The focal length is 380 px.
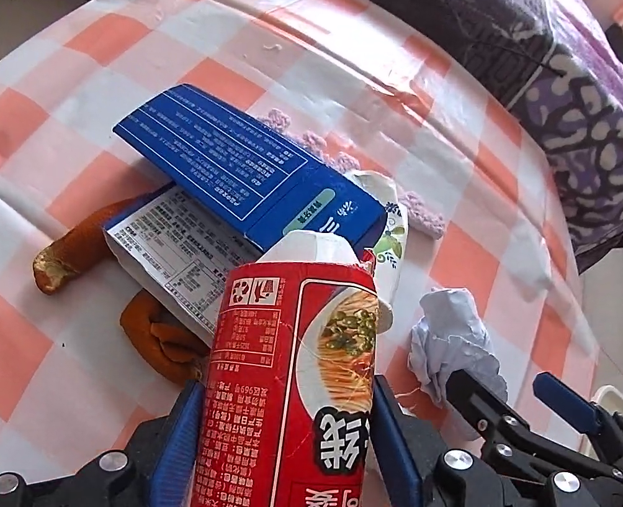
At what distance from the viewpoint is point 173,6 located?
27.3 cm

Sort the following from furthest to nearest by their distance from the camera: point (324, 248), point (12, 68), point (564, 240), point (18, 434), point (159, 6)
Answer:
point (564, 240) → point (159, 6) → point (12, 68) → point (18, 434) → point (324, 248)

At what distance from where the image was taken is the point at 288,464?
84mm

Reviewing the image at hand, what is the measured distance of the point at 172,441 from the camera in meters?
0.08

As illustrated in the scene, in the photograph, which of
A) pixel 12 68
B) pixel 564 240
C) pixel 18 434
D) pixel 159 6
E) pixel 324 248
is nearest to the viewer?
pixel 324 248

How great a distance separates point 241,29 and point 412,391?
0.31 m

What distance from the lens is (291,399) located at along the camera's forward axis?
0.09 metres

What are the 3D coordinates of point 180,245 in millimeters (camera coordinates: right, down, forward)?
(-65, -5, 183)

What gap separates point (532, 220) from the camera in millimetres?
320

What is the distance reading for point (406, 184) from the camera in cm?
28.1

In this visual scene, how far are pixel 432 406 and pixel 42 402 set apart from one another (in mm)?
232

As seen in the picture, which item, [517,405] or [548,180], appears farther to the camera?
[548,180]

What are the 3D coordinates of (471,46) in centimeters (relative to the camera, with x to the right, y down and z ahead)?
(20.1, -26.1, 39.8)

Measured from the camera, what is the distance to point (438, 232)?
262 millimetres

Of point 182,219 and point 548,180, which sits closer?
point 182,219

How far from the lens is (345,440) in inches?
3.47

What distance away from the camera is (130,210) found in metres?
0.18

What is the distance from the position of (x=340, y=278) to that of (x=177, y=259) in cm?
10.2

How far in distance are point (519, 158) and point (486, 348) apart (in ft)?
0.86

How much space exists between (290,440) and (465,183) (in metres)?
0.27

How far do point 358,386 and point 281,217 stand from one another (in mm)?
92

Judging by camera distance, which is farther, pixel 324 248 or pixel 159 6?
pixel 159 6

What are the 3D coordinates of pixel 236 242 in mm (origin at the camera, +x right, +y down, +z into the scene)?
(-39, -6, 196)
